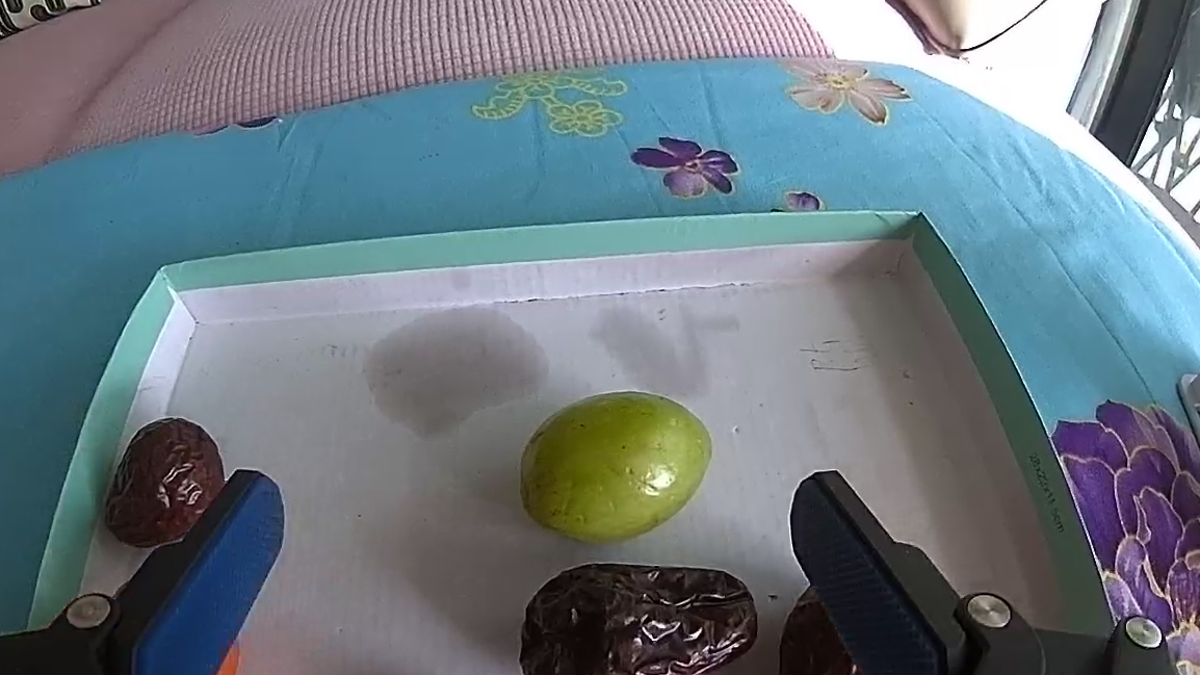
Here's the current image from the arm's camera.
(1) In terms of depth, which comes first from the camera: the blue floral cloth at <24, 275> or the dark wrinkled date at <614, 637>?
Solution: The dark wrinkled date sits closer.
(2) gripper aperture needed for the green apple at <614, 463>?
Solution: Roughly 0.047 m.
